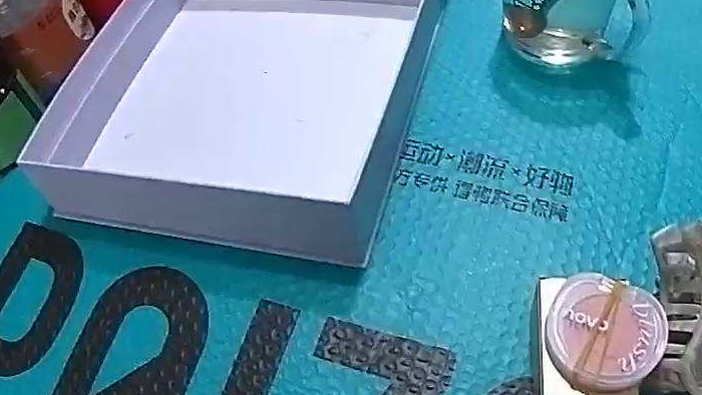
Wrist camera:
(1) need distance the white box at 241,104 to the round pink compact at 603,326
Solution: Just about 27.5 cm.
(2) For my lab report, what is the width of the round pink compact at 603,326?
Solution: Roughly 5.3 cm.
(3) Is the round pink compact at 603,326 nearer the camera than the white box at 241,104, or is it the reverse?
Solution: The round pink compact, by the look of it.
